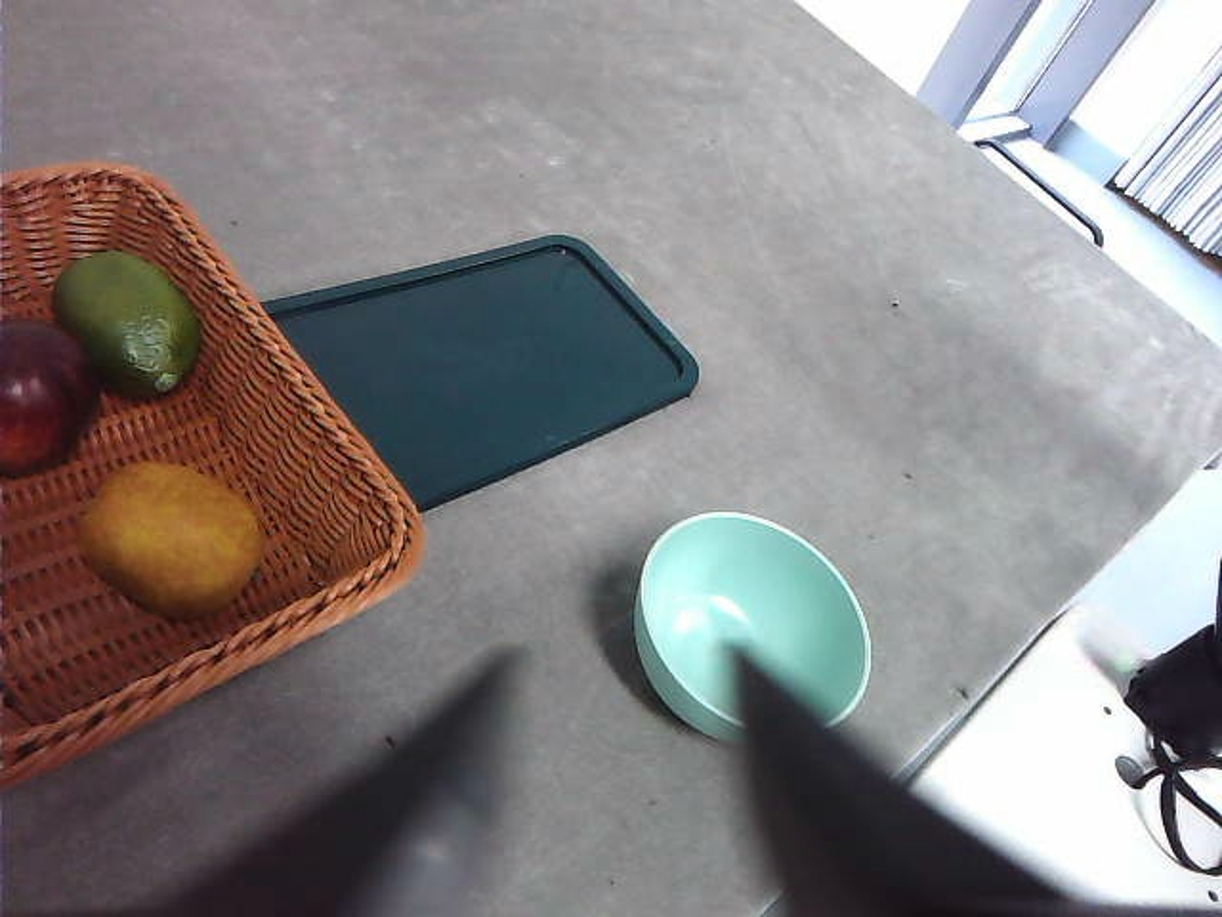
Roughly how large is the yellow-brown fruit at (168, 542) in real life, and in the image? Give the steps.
Physical size: about 5.7 cm
Edge pixels: (131, 599), (212, 478)
Apparent size = sqrt((212 - 131)^2 + (599 - 478)^2) = 146 px
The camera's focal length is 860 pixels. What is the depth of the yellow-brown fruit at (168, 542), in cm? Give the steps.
Distance = focal length * physical size / apparent size = 860 * 5.7 / 146 = 33.6 cm
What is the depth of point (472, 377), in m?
0.526
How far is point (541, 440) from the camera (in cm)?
51.2
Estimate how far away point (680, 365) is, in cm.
59.1
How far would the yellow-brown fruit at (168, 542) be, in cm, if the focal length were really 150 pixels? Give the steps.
Distance = focal length * physical size / apparent size = 150 * 5.7 / 146 = 5.9 cm
